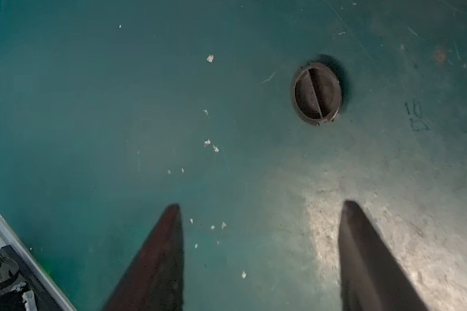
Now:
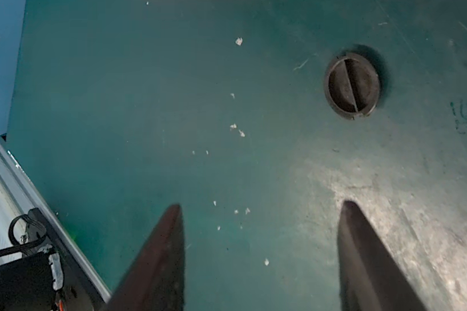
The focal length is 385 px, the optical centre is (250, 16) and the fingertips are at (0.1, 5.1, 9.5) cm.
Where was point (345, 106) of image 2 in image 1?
[311, 114]
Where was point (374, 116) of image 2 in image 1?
[337, 121]
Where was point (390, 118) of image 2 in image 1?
[352, 122]
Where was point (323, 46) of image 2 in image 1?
[289, 58]
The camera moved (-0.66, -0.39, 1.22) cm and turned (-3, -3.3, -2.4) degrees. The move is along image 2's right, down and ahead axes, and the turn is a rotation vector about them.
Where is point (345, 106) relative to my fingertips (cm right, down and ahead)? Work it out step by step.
In image 1: (311, 114)
Lens distortion: small
Without the rotation = (311, 114) rotated by (3, 3.3, 2.4) degrees = (329, 97)
Parallax in x = 329 - 345 = -16 px
Pixels from centre = 329 - 250 = 79 px
Depth = (focal length * move right - pixels from centre * move ahead) / parallax = (385 * (-0.66) - 79 * 1.22) / (-16) = (-254.1 - 96.38) / (-16) = -350.48 / (-16) = 21.9 cm
Right of the camera: about 5.4 cm
Down from the camera: about 4.8 cm
Offset = (right, down, depth) - fingertips = (5.4, 4.8, 21.9) - (0.1, 5.1, 9.5) = (5.3, -0.3, 12.4) cm
Between the fingers? no
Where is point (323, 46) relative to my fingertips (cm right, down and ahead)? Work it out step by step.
In image 1: (289, 58)
Lens distortion: small
Without the rotation = (289, 58) rotated by (3, 3.3, 2.4) degrees = (310, 40)
Parallax in x = 310 - 323 = -13 px
Pixels from centre = 310 - 250 = 60 px
Depth = (focal length * move right - pixels from centre * move ahead) / parallax = (385 * (-0.66) - 60 * 1.22) / (-13) = (-254.1 - 73.2) / (-13) = -327.3 / (-13) = 25.2 cm
Right of the camera = (x - centre x) * depth / focal length = (323 - 250) * 25.2 / 385 = 4.8 cm
Down from the camera = (y - centre y) * depth / focal length = (46 - 16) * 25.2 / 385 = 2.0 cm
Offset = (right, down, depth) - fingertips = (4.8, 2.0, 25.2) - (0.1, 5.1, 9.5) = (4.7, -3.1, 15.7) cm
Between the fingers? no
